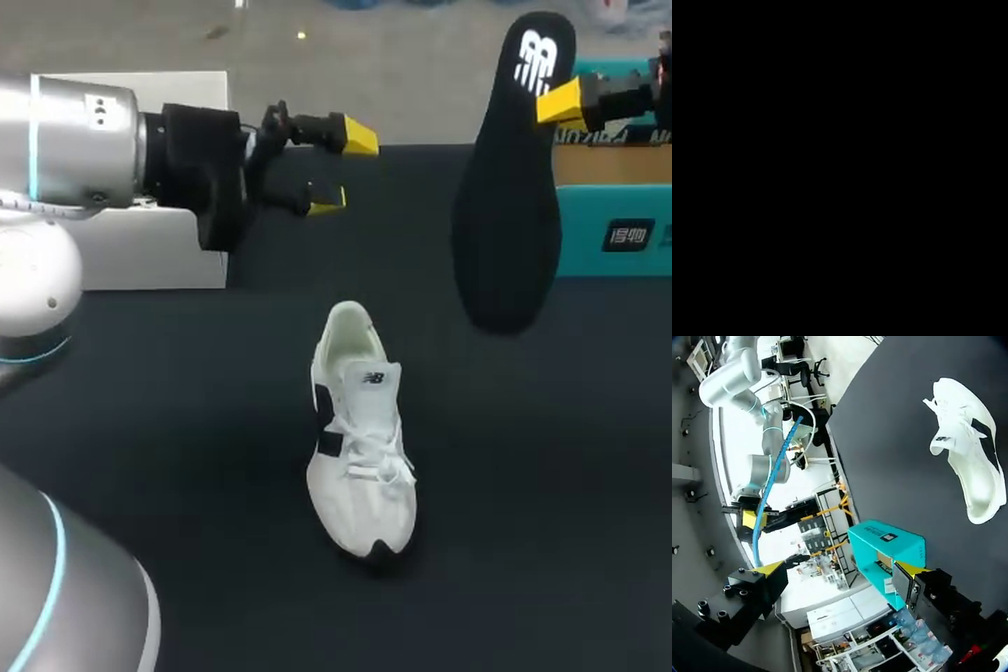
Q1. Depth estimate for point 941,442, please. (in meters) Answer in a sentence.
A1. The depth is 0.16 m.

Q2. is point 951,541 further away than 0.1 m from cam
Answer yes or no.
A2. yes

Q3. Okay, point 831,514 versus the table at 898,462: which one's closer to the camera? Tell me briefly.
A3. Going with the table at 898,462.

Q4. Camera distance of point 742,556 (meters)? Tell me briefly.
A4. Estimated at 2.52 m.

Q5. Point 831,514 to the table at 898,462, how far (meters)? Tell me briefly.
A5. 2.94 m

